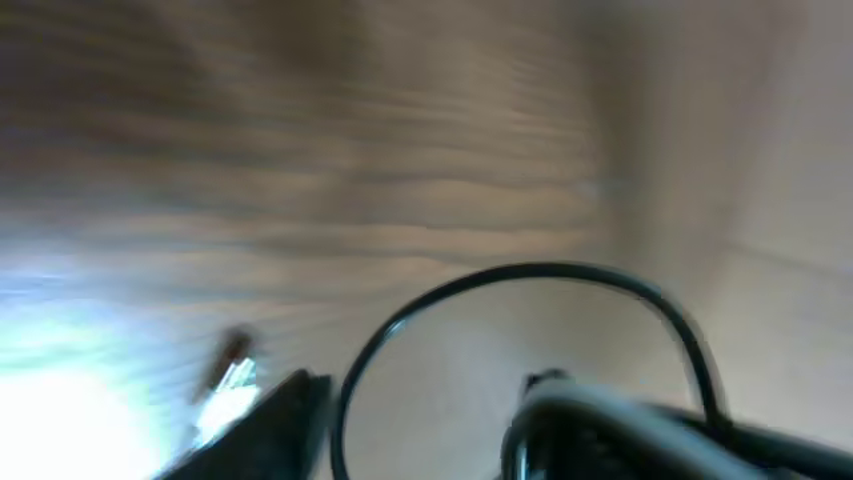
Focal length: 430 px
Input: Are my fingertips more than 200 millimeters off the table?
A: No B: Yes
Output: A
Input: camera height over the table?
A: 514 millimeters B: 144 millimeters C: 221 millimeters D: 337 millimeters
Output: B
